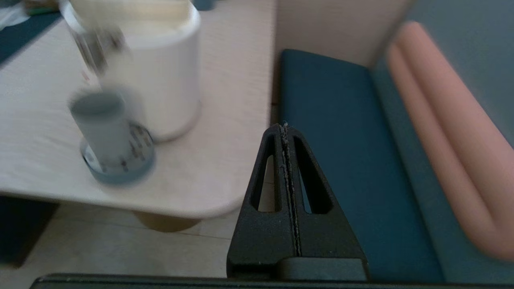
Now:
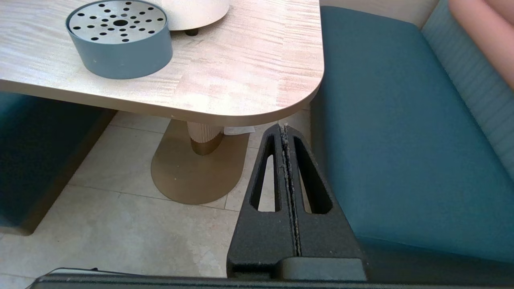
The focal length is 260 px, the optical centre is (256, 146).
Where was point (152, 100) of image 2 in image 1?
[144, 207]
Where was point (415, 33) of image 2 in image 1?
[363, 78]
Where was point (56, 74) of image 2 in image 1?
[72, 186]
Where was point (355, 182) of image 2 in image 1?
hidden
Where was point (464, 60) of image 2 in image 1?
[397, 109]
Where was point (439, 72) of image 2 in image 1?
[378, 118]
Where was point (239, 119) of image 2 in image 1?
[204, 218]
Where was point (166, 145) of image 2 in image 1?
hidden
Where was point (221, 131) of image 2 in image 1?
hidden
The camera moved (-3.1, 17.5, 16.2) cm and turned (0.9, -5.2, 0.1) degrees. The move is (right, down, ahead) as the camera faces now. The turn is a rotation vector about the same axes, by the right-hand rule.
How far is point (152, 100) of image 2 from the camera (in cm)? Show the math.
Same point in image 1: (144, 207)
Lens distortion: small
Corrected for the turn = (144, 207) rotated by (-0.9, 5.2, -0.1) degrees = (171, 209)
Parallax in y = 209 - 100 = 109 px
Pixels from centre = 209 - 146 = 63 px
Depth = (focal length * move down - pixels from centre * move ahead) / parallax = (260 * 17.5 - 63 * 16.2) / 109 = (4550 - 1020.6) / 109 = 3529.4 / 109 = 32.4 cm
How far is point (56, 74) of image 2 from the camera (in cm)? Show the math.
Same point in image 1: (72, 186)
Lens distortion: small
Corrected for the turn = (72, 186) rotated by (-0.9, 5.2, -0.1) degrees = (105, 188)
Parallax in y = 188 - 74 = 114 px
Pixels from centre = 188 - 146 = 42 px
Depth = (focal length * move down - pixels from centre * move ahead) / parallax = (260 * 17.5 - 42 * 16.2) / 114 = (4550 - 680.4) / 114 = 3869.6 / 114 = 33.9 cm
